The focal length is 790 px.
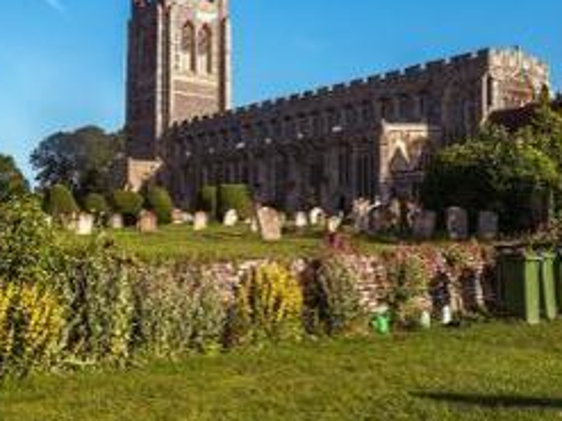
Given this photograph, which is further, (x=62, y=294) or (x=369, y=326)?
(x=369, y=326)

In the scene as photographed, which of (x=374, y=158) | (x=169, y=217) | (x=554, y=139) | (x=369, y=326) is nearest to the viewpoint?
(x=369, y=326)

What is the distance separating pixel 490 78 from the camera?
52.5m

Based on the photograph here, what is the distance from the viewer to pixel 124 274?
875cm

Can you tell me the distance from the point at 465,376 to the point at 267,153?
57699 mm

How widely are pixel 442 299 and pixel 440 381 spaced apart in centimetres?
540

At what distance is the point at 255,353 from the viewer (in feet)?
31.1

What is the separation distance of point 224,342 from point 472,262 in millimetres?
5326

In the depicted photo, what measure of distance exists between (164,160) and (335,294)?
2716 inches

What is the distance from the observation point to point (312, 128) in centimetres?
6675

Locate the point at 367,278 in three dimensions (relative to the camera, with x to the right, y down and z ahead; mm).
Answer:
(1303, 1029, 11928)

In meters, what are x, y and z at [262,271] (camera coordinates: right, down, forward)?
(-0.24, 0.81, 10.38)

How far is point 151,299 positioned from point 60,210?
76.0 ft

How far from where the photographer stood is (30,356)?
7.86 m

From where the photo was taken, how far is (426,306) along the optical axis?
12422 mm

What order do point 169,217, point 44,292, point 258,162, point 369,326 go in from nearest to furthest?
point 44,292, point 369,326, point 169,217, point 258,162

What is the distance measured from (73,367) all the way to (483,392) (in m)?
4.16

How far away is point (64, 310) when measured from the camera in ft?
27.1

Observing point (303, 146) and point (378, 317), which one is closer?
point (378, 317)

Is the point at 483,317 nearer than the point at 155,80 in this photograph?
Yes

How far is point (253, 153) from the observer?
66339 mm

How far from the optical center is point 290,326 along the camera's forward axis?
34.7 feet

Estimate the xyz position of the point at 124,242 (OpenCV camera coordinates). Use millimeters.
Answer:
(-4189, 849, 21070)
